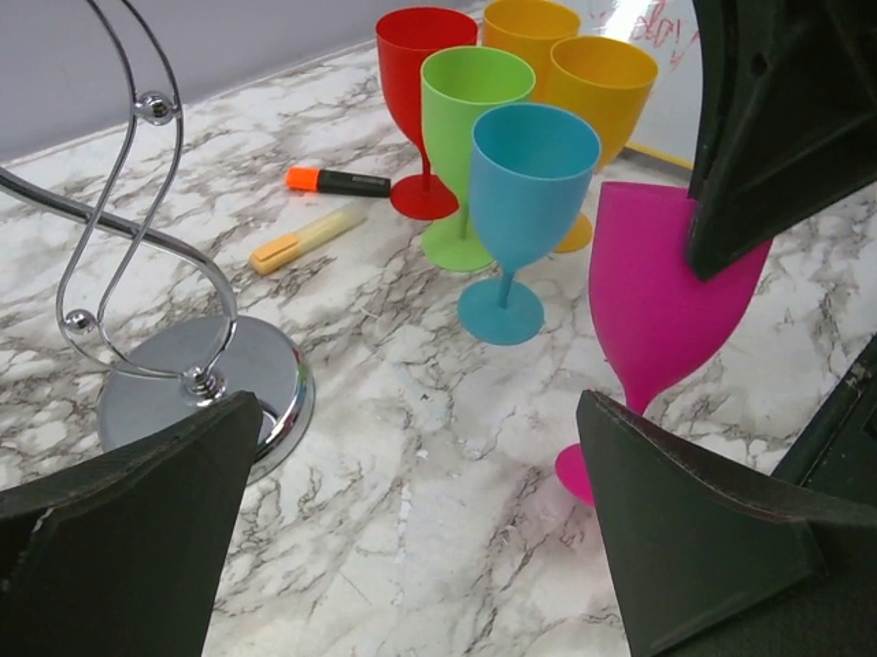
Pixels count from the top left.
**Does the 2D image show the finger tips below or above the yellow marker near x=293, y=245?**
below

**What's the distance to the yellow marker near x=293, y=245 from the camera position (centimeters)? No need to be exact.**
48cm

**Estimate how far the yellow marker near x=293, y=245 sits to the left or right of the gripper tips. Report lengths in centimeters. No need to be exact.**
13cm to the left

